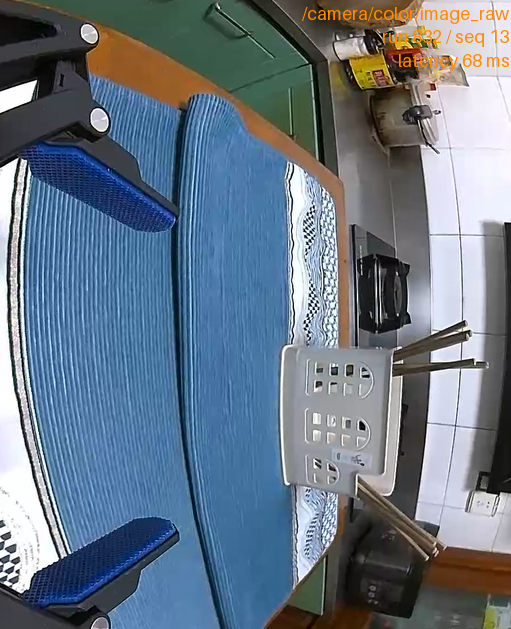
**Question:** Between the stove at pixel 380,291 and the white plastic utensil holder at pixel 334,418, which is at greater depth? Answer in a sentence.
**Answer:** The stove is deeper.

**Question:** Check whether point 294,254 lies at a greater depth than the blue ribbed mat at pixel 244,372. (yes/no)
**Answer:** yes

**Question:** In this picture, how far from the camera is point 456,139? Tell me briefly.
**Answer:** Around 993 millimetres.

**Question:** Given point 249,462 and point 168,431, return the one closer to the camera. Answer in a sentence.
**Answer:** Point 168,431 sits closer.

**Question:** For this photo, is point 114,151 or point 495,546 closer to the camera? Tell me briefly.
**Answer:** Point 114,151, it seems.

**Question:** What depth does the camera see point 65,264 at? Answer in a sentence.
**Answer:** It's 222 millimetres away.

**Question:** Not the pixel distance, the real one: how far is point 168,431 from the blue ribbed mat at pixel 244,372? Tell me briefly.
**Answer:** Looks like 116 millimetres.

